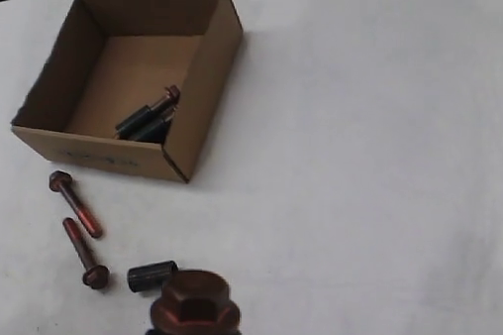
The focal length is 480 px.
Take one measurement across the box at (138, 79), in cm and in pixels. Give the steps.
Physical span ≈ 15.8 cm
Opposite edges: (52, 48), (217, 108)
Span in the image = √((217 - 52)² + (108 - 48)²) = 176 px
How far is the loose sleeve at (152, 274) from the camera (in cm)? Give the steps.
Physical span ≈ 2.0 cm
Opposite edges: (150, 264), (156, 290)
Span in the image = √((156 - 150)² + (290 - 264)²) = 27 px
Depth = focal length × physical span / span in the image = 480 × 2.0 / 27 = 35.6 cm
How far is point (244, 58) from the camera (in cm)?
41.1
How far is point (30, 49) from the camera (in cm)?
52.2
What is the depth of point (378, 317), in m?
0.293
